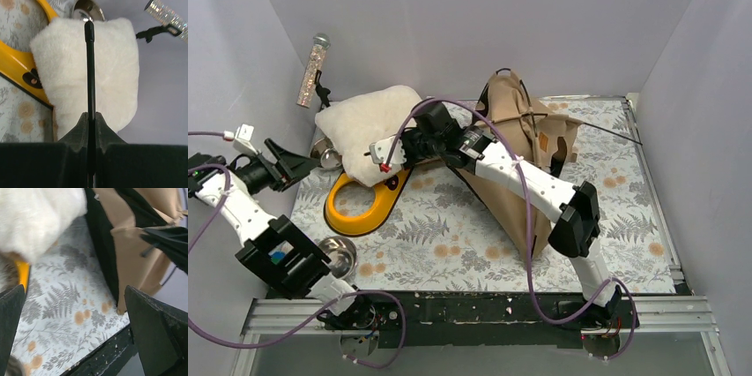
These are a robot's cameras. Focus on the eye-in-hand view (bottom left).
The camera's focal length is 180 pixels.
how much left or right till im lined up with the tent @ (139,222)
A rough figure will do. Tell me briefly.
My estimate is 17 cm to the right.

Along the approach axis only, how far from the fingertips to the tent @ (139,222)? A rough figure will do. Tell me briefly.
32 cm from the fingertips.

